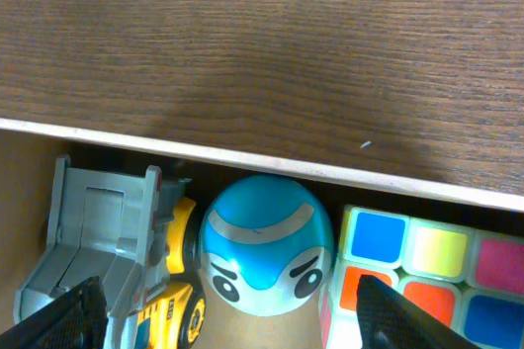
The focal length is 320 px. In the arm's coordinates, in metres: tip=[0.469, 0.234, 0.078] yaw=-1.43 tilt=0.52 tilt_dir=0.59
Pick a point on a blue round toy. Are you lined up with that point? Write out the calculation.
Blue round toy: pixel (266, 233)
Spot straight below the gripper: (238, 273)
Offset right in the image ~ 0.010 m
Offset up in the image ~ 0.014 m
Image right, in the arm's axes = (cos(yaw), sin(yaw)) = (cos(-1.43), sin(-1.43)) = (0.140, -0.990)
Image up, in the arm's axes = (-sin(yaw), cos(yaw)) = (0.990, 0.140)
Move = offset right * image right + offset up * image up = 0.010 * (0.140, -0.990) + 0.014 * (0.990, 0.140) = (0.015, -0.008) m
Goal = tip + move = (0.469, 0.234) + (0.015, -0.008) = (0.484, 0.226) m
Length of the move = sqrt(0.015**2 + (-0.008)**2) = 0.017 m
Lined up (within 0.02 m)? 0.017 < 0.02, so yes
